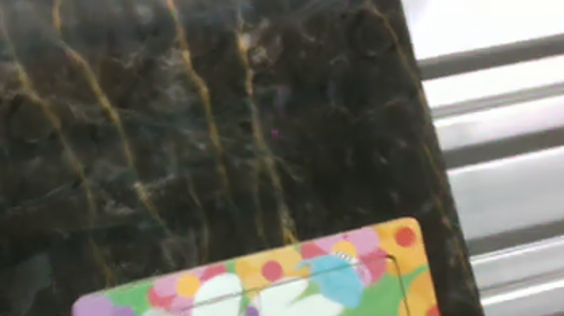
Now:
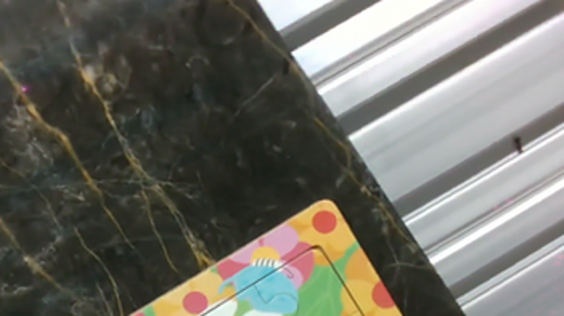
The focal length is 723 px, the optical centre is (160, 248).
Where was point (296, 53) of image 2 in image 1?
[425, 84]
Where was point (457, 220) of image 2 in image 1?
[513, 275]
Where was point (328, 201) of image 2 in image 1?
[414, 220]
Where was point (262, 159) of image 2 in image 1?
[368, 166]
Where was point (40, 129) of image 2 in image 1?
[187, 74]
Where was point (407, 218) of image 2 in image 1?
[473, 258]
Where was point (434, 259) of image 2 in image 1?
[485, 301]
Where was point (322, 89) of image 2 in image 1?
[437, 122]
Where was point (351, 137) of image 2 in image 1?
[449, 171]
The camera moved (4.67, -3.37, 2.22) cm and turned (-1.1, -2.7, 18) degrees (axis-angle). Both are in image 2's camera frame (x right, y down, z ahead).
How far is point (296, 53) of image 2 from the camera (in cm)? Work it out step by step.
Match in image 1: (425, 84)
Lens distortion: small
With the camera's turn undone = (425, 84) rotated by (1.1, 2.7, -18) degrees = (398, -14)
Parallax in x = 398 - 296 = 102 px
Pixels from centre = 398 - 160 = 238 px
Depth = (focal length · move right - pixels from centre · move ahead) / parallax = (723 · 4.67 - 238 · 2.22) / 102 = (3376.41 - 528.36) / 102 = 2848.05 / 102 = 27.9 cm
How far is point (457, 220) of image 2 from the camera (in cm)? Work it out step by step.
Match in image 1: (513, 275)
Lens distortion: small
With the camera's turn undone = (513, 275) rotated by (1.1, 2.7, -18) degrees = (545, 143)
Parallax in x = 545 - 457 = 88 px
Pixels from centre = 545 - 160 = 385 px
Depth = (focal length · move right - pixels from centre · move ahead) / parallax = (723 · 4.67 - 385 · 2.22) / 88 = (3376.41 - 854.7) / 88 = 2521.71 / 88 = 28.7 cm
